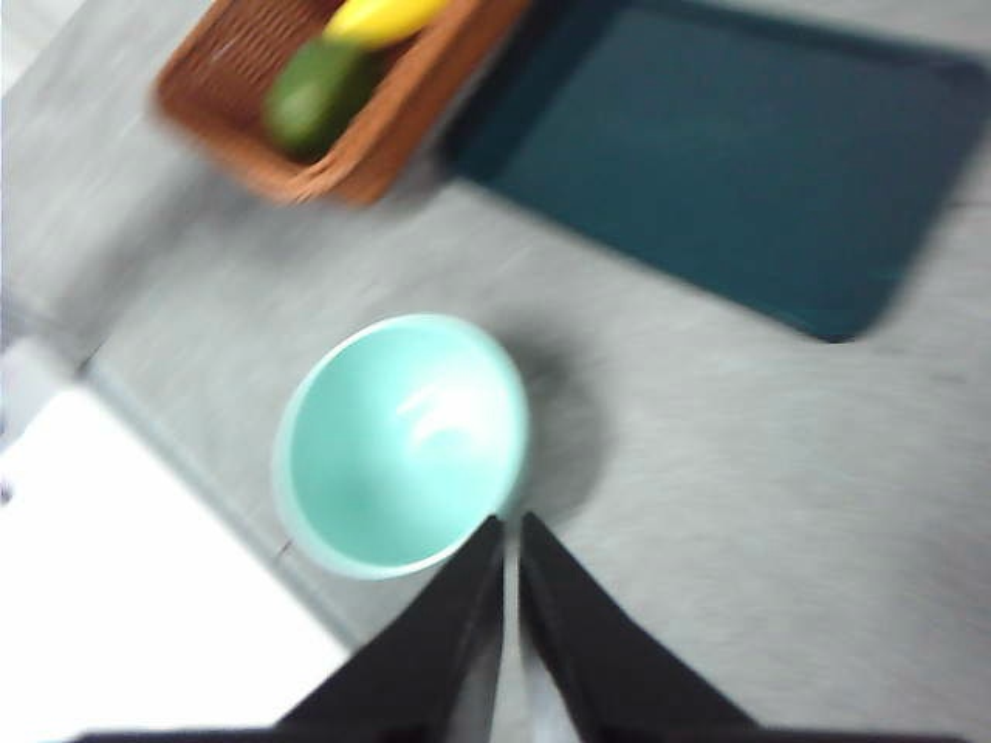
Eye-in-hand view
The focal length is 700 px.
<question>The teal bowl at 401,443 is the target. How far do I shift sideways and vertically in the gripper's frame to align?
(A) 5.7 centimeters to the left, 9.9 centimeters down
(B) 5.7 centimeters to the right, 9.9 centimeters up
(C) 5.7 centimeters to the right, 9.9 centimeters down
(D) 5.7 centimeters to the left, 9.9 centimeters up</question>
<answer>A</answer>
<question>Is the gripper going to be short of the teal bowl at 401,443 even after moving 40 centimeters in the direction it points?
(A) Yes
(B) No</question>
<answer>B</answer>
